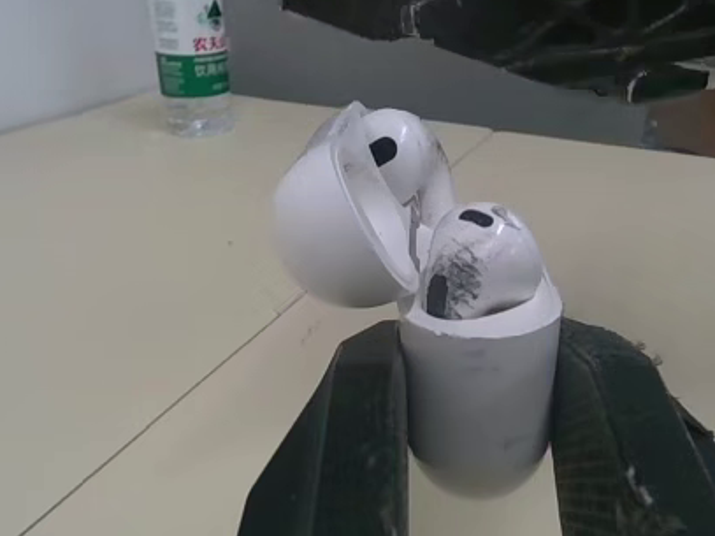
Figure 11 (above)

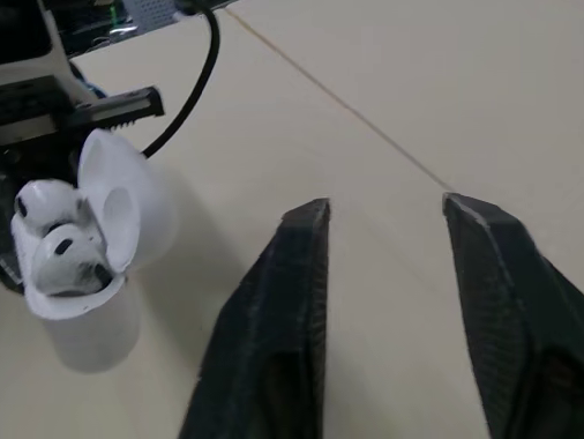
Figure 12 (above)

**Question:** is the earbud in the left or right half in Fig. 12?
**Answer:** left

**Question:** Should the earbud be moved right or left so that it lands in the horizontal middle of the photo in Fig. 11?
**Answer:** left

